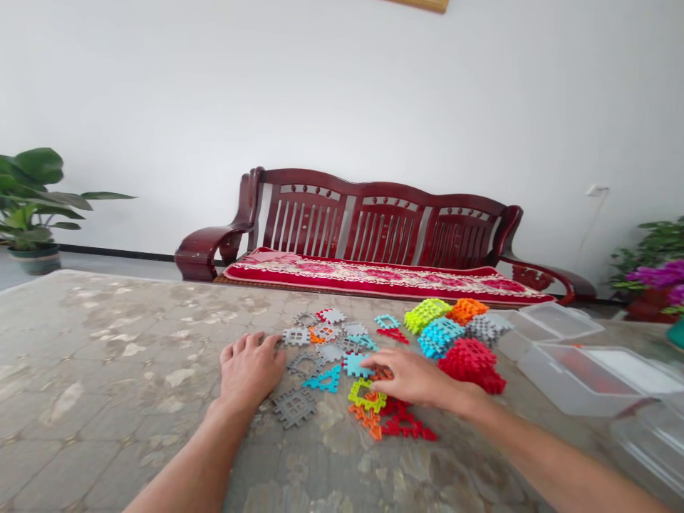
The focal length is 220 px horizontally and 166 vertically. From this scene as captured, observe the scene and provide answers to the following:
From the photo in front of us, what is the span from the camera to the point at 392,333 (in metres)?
0.514

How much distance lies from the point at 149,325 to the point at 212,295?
5.73 inches

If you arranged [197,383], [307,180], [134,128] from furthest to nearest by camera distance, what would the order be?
[134,128]
[307,180]
[197,383]

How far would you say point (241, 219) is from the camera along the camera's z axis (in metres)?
1.285

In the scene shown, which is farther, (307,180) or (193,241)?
(307,180)

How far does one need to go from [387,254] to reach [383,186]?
0.557 metres

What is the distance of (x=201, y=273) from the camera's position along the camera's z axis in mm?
863

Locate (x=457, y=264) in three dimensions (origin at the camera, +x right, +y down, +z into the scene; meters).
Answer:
(0.797, 0.071, 1.542)

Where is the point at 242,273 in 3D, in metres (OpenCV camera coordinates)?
(-0.411, 0.094, 0.932)

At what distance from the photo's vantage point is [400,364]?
32.6 cm

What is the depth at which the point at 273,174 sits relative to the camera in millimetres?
1221

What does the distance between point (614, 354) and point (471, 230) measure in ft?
3.988

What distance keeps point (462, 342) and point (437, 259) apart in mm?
1199

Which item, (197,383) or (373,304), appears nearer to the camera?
(197,383)

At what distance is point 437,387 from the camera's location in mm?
289

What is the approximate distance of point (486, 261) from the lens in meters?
1.531

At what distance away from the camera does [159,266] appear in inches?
69.29

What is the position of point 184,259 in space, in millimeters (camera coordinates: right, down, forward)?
(-581, 12, 832)

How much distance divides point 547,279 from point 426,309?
1145mm

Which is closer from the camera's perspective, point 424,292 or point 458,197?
point 424,292

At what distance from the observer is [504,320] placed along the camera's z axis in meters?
0.463

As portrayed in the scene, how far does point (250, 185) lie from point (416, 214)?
1010 mm

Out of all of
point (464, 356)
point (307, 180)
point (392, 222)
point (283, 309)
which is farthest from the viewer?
point (392, 222)
